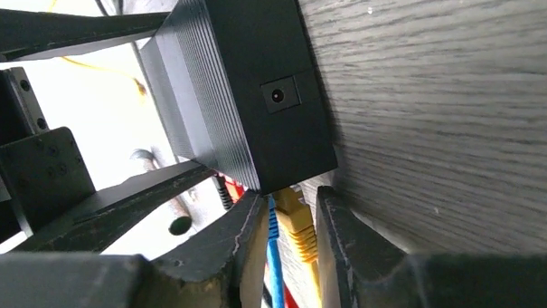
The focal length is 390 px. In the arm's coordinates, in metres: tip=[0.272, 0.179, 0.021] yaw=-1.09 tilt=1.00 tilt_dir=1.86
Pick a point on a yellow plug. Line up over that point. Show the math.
Yellow plug: at (302, 231)
Where the gripper would land: (292, 190)
Error right in the image ≈ 0.011 m
Error up in the image ≈ -0.012 m
Image right, in the arm's axes = (cos(yaw), sin(yaw)) = (cos(-1.09), sin(-1.09)) = (0.462, -0.887)
Image up, in the arm's axes = (-sin(yaw), cos(yaw)) = (0.887, 0.462)
Move = error right * image right + error up * image up = 0.011 * (0.462, -0.887) + (-0.012) * (0.887, 0.462) = (-0.006, -0.015) m
Goal = tip + move = (0.272, 0.179) + (-0.006, -0.015) = (0.266, 0.164) m
Length of the move = sqrt((-0.006)^2 + (-0.015)^2) = 0.016 m
Lined up already (within 0.02 m)? 0.016 < 0.02, so yes
